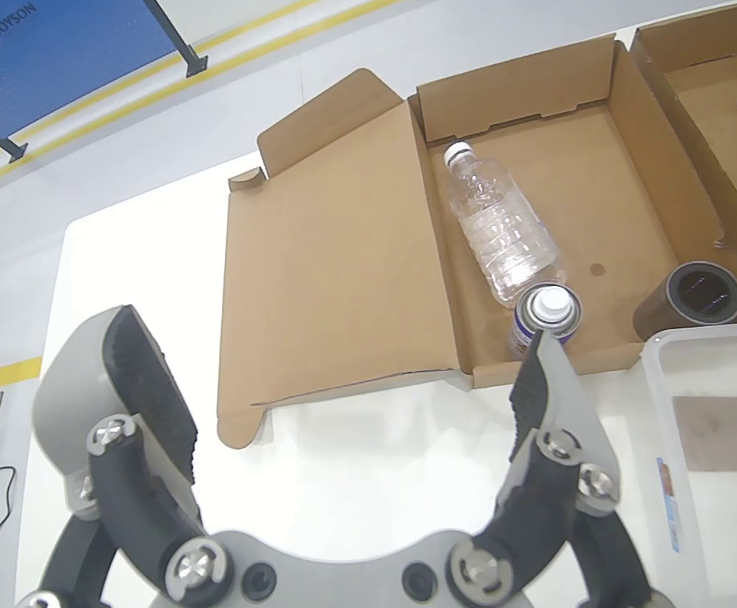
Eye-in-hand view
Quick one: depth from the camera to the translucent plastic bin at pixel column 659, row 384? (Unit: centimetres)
I'd estimate 25.9 centimetres.
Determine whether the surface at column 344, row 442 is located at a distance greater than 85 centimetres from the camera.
no
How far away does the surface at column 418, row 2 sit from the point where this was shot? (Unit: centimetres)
Looks like 184.7 centimetres.
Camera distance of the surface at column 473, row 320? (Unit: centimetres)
Depth: 38.7 centimetres.
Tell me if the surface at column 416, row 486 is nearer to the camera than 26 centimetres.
no
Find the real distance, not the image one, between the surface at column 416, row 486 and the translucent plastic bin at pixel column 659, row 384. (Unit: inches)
I'd say 8.1 inches.
